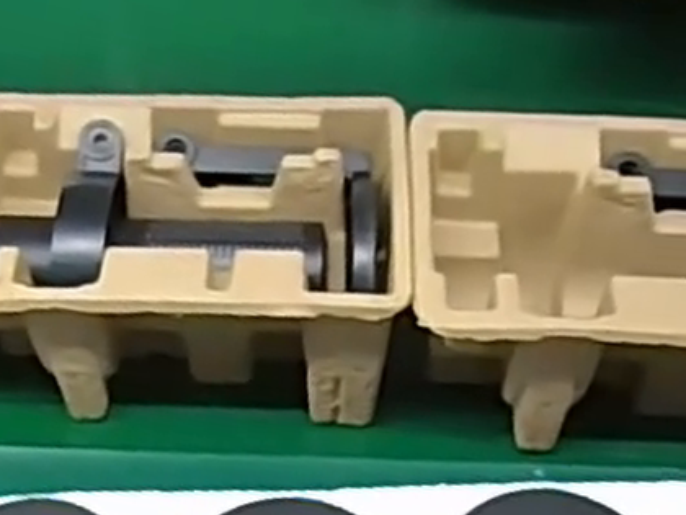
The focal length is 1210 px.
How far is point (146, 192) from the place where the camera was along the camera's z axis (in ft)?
1.996

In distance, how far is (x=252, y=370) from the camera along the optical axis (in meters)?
0.627

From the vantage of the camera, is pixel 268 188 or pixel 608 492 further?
pixel 268 188

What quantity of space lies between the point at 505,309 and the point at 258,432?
0.165 meters

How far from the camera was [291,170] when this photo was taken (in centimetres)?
61.0

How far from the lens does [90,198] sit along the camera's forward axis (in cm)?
57.4

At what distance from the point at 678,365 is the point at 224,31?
0.665 metres

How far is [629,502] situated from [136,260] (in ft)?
0.778

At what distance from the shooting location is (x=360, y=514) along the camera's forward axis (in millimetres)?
485

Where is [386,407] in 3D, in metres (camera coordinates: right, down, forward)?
(0.022, 0.078, 0.629)

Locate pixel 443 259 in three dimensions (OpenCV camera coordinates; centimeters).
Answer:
(5.2, 0.1, 63.2)

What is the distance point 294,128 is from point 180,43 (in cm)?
56.9

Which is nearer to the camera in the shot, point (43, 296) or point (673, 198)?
point (43, 296)

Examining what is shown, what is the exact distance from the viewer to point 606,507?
0.492 metres

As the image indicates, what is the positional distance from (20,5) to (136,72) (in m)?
0.129

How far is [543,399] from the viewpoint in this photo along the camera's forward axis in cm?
57.5

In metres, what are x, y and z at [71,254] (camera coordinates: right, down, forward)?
(-0.128, -0.001, 0.563)

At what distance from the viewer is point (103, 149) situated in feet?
2.020

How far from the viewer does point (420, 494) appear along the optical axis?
1.606ft

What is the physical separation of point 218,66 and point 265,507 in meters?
0.742

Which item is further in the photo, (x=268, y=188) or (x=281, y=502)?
(x=268, y=188)
